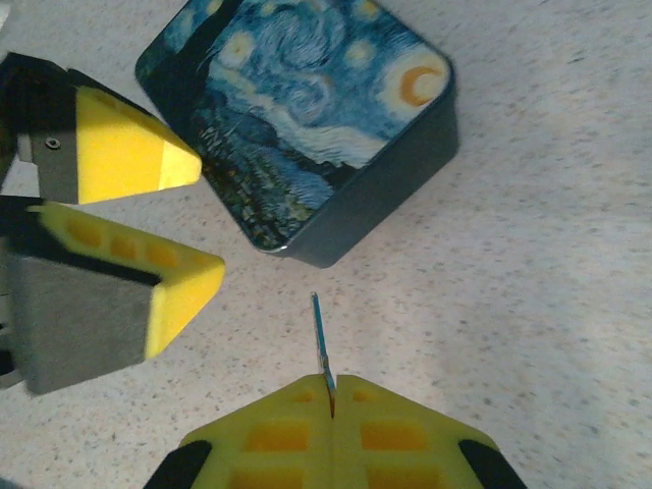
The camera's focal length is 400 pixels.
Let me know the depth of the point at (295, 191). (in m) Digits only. 0.198
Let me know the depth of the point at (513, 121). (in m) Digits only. 0.239
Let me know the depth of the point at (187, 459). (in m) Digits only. 0.059
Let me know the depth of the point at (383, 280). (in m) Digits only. 0.250
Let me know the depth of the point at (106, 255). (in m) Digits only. 0.112
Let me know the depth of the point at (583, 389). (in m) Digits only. 0.203
